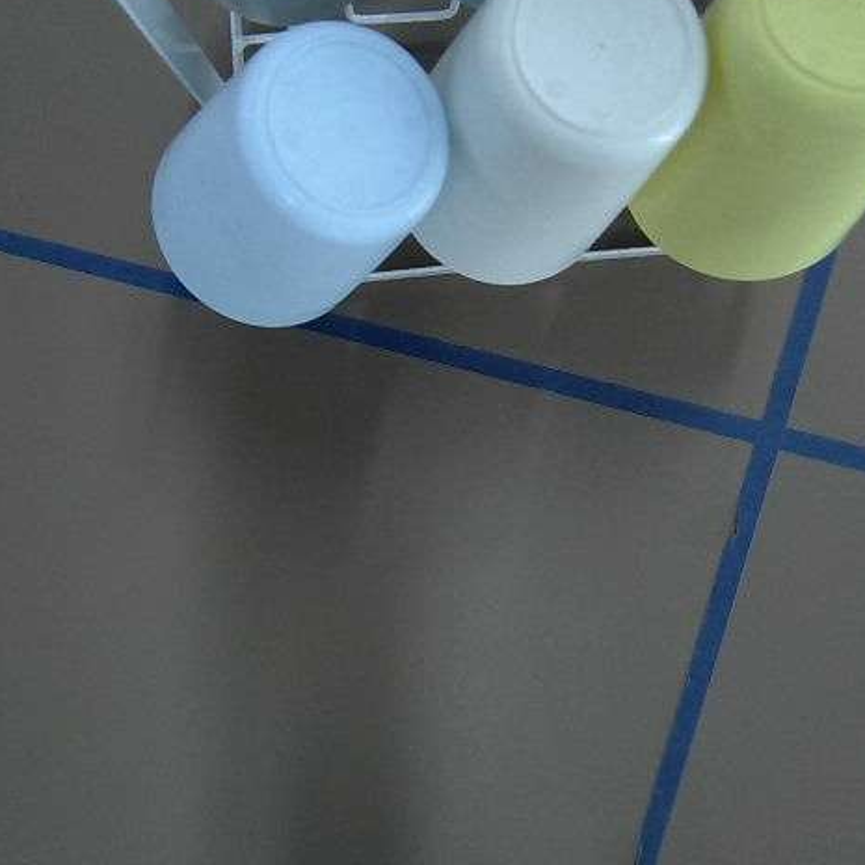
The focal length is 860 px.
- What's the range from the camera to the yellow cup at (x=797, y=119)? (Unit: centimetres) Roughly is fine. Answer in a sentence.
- Measured from the camera, the yellow cup at (x=797, y=119) is 20 cm away.
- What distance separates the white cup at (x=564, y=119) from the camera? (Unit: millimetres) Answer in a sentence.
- The white cup at (x=564, y=119) sits 203 mm from the camera.
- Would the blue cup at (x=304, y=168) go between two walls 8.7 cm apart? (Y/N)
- Y
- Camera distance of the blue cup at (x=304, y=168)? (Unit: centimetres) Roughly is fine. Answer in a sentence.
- Seen from the camera, the blue cup at (x=304, y=168) lies at a depth of 21 cm.
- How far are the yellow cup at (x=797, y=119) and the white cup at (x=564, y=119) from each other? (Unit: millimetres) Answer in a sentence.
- Measured in 3D, the distance from the yellow cup at (x=797, y=119) to the white cup at (x=564, y=119) is 56 mm.
